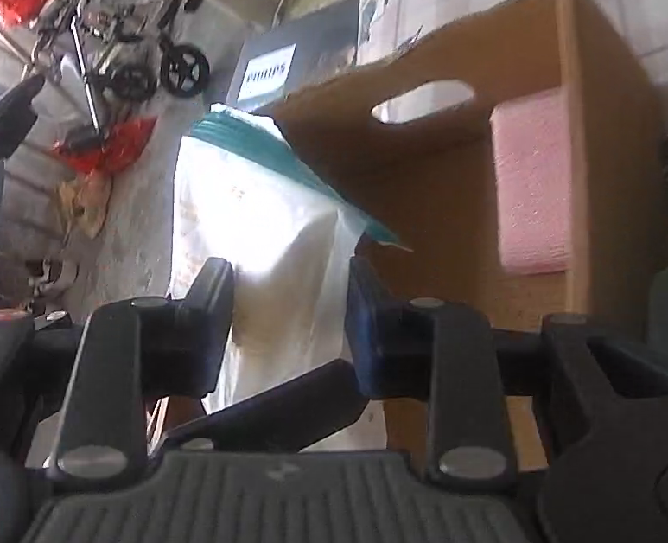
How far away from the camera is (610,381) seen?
0.082m

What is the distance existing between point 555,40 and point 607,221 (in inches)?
5.03

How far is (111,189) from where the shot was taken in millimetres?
2398

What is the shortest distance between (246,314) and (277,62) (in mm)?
807

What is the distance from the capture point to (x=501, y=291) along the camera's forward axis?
408mm

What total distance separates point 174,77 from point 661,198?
2.061 metres

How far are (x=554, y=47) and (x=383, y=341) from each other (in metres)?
0.308

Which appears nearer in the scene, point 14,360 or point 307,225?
point 14,360

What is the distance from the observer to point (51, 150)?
2438mm

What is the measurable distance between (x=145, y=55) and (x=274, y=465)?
2.418m

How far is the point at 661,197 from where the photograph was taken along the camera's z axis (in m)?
0.342

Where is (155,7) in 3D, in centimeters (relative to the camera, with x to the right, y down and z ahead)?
(-65.2, -95.3, 215.3)

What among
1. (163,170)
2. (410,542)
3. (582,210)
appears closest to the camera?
(410,542)

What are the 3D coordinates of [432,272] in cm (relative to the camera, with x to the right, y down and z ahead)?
(6.9, 0.2, 45.4)

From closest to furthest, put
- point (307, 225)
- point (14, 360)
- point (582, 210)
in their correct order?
1. point (14, 360)
2. point (307, 225)
3. point (582, 210)

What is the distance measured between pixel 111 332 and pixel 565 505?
0.063 m

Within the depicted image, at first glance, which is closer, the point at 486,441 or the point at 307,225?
the point at 486,441

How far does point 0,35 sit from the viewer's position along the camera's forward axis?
2600 millimetres

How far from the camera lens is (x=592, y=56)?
0.298m

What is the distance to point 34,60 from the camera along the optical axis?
7.666 ft

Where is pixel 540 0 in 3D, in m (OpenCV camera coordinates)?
(0.116, -0.143, 0.318)

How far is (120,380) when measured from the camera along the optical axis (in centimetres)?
7.6
